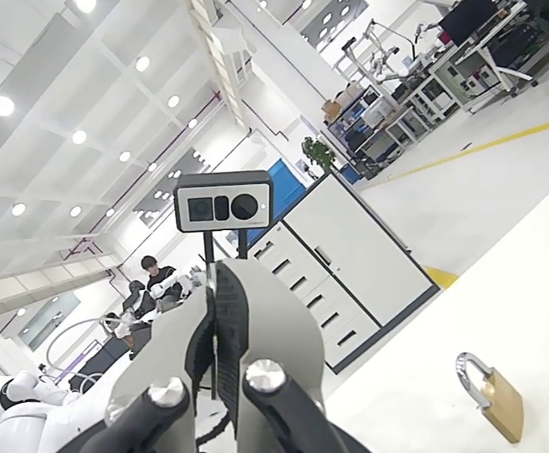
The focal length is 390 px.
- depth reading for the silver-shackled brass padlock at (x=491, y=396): 0.28 m
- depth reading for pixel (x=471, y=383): 0.28 m
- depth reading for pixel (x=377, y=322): 2.38 m
